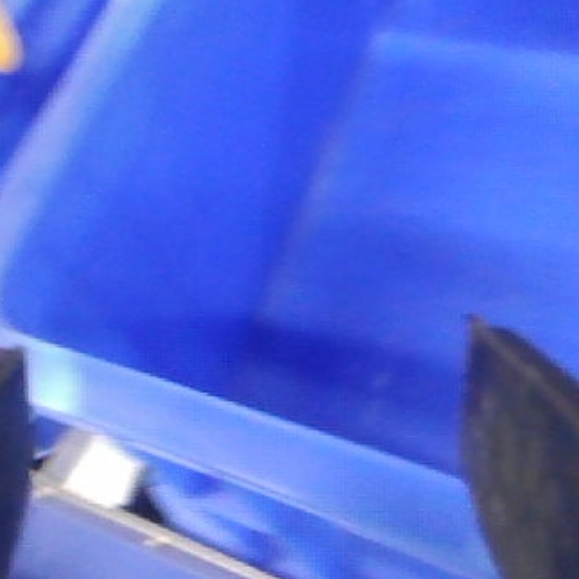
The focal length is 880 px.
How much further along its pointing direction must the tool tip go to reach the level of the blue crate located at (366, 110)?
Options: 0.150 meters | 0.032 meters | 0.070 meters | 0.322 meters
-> 0.322 meters
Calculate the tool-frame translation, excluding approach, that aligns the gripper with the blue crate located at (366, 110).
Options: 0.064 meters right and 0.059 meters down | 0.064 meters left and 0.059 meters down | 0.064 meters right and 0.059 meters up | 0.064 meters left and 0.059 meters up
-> 0.064 meters right and 0.059 meters down
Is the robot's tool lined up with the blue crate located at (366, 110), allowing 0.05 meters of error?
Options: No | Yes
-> No
